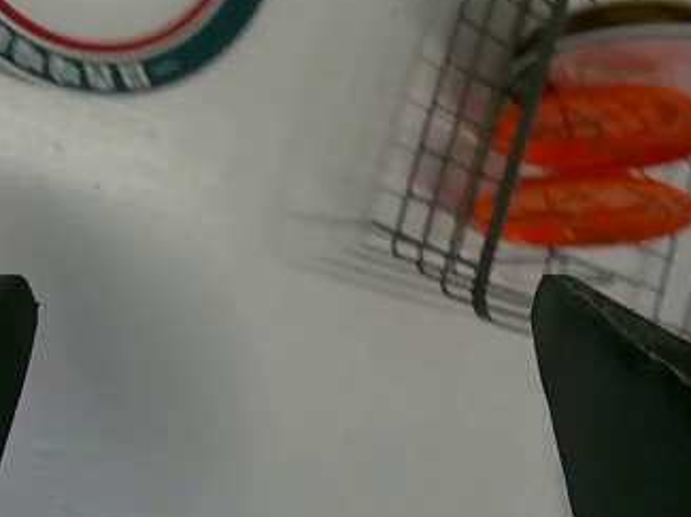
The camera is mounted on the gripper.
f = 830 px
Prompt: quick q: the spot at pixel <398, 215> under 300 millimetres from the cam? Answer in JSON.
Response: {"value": false}

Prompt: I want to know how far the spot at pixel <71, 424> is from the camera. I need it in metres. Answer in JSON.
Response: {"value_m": 0.431}

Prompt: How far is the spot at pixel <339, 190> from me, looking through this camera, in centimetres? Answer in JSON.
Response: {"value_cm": 51.8}

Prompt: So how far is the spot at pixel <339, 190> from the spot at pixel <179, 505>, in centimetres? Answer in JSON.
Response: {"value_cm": 20.9}

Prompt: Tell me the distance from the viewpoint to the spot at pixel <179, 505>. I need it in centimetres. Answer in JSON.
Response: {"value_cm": 48.8}

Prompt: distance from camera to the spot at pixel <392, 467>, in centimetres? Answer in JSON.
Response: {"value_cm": 60.5}

